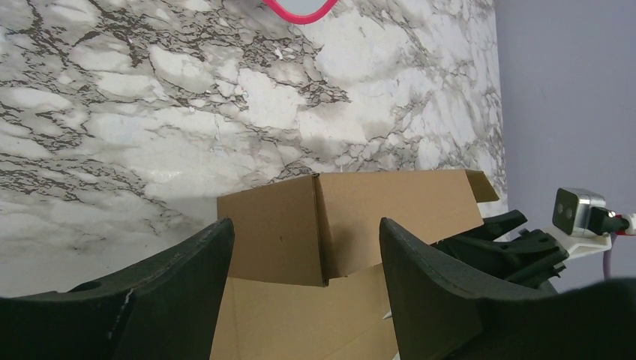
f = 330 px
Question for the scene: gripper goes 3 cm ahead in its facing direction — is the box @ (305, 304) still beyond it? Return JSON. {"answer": false}
